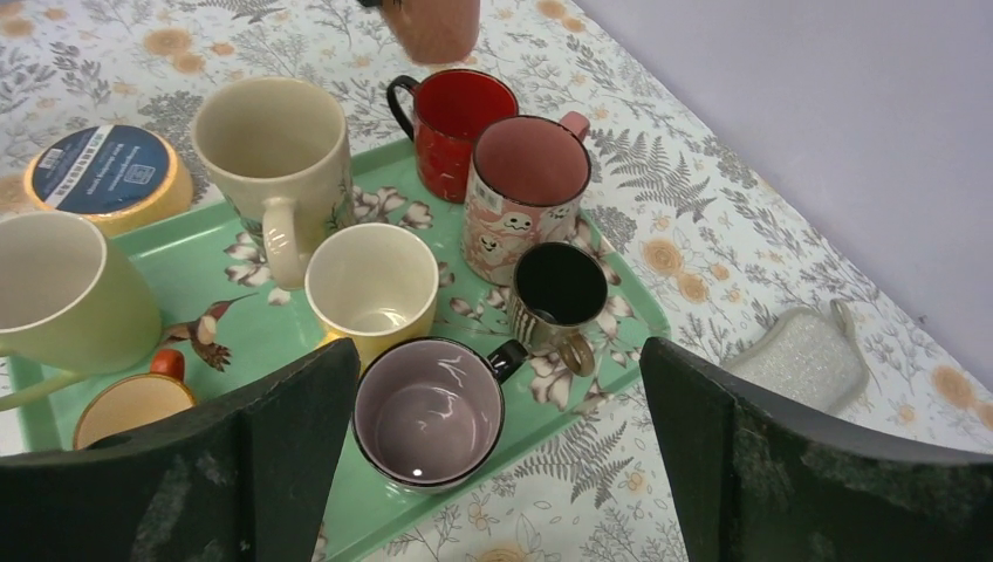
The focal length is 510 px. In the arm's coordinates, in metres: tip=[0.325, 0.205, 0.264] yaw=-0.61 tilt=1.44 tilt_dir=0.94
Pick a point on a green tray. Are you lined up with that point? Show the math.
Green tray: at (194, 254)
Spot straight below the gripper: (455, 470)
Offset right in the picture ~ -0.220 m
Offset up in the picture ~ 0.179 m
Picture right, in the arm's axes = (cos(yaw), sin(yaw)) = (cos(-0.61), sin(-0.61)) = (0.820, -0.573)
Picture up, in the arm's axes = (-sin(yaw), cos(yaw)) = (0.573, 0.820)
Move = offset right * picture right + offset up * picture up = -0.220 * (0.820, -0.573) + 0.179 * (0.573, 0.820) = (-0.078, 0.273) m
Goal = tip + move = (0.325, 0.205) + (-0.078, 0.273) = (0.247, 0.478) m
Length of the move = sqrt((-0.078)**2 + 0.273**2) = 0.284 m
Lined up (within 0.02 m)? 0.284 >= 0.02, so no
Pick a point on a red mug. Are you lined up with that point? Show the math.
Red mug: at (464, 100)
Spot straight below the gripper: (455, 470)
Offset right in the picture ~ -0.009 m
Offset up in the picture ~ 0.323 m
Picture right, in the arm's axes = (cos(yaw), sin(yaw)) = (cos(-0.61), sin(-0.61)) = (0.820, -0.573)
Picture up, in the arm's axes = (-sin(yaw), cos(yaw)) = (0.573, 0.820)
Move = offset right * picture right + offset up * picture up = -0.009 * (0.820, -0.573) + 0.323 * (0.573, 0.820) = (0.178, 0.270) m
Goal = tip + move = (0.325, 0.205) + (0.178, 0.270) = (0.503, 0.475) m
Length of the move = sqrt(0.178**2 + 0.270**2) = 0.323 m
Lined up (within 0.02 m)? 0.323 >= 0.02, so no
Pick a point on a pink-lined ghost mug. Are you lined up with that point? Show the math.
Pink-lined ghost mug: at (528, 172)
Spot straight below the gripper: (455, 470)
Offset right in the picture ~ 0.050 m
Offset up in the picture ~ 0.245 m
Picture right, in the arm's axes = (cos(yaw), sin(yaw)) = (cos(-0.61), sin(-0.61)) = (0.820, -0.573)
Picture up, in the arm's axes = (-sin(yaw), cos(yaw)) = (0.573, 0.820)
Move = offset right * picture right + offset up * picture up = 0.050 * (0.820, -0.573) + 0.245 * (0.573, 0.820) = (0.181, 0.172) m
Goal = tip + move = (0.325, 0.205) + (0.181, 0.172) = (0.506, 0.377) m
Length of the move = sqrt(0.181**2 + 0.172**2) = 0.250 m
Lined up (within 0.02 m)? 0.250 >= 0.02, so no
